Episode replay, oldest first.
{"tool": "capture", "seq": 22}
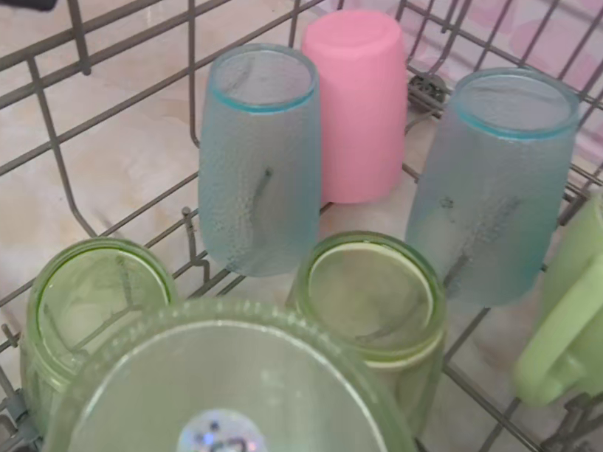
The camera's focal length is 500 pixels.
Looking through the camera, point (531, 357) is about 27.4 cm away.
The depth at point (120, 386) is 7.3 cm.
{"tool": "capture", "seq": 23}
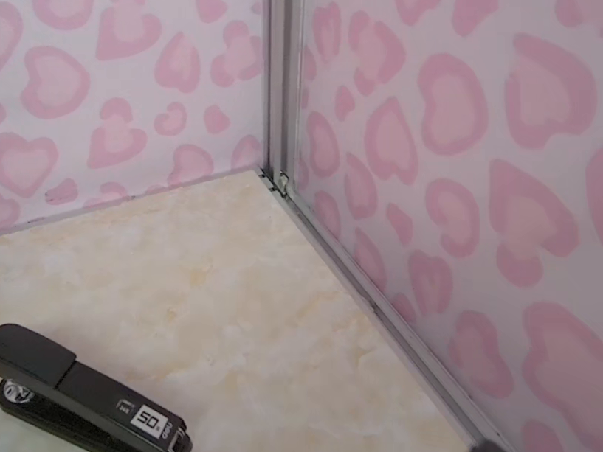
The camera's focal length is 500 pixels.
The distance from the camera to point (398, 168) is 45.6 cm.
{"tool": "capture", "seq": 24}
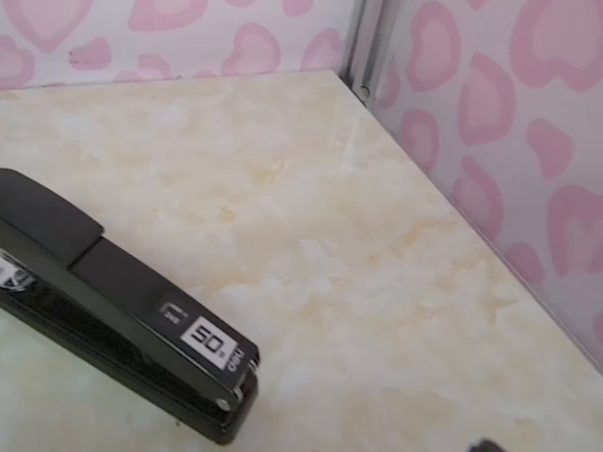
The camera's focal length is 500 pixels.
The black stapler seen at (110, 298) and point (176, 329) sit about 2.9 cm from each other.
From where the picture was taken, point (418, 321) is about 27.5 cm away.
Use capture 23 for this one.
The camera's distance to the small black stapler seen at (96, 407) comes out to 29.9 cm.
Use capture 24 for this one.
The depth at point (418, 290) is 29.0 cm.
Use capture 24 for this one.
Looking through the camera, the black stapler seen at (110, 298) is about 19.0 cm away.
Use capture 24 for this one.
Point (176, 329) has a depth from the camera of 19.2 cm.
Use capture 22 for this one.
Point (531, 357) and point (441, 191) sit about 8.8 cm from each other.
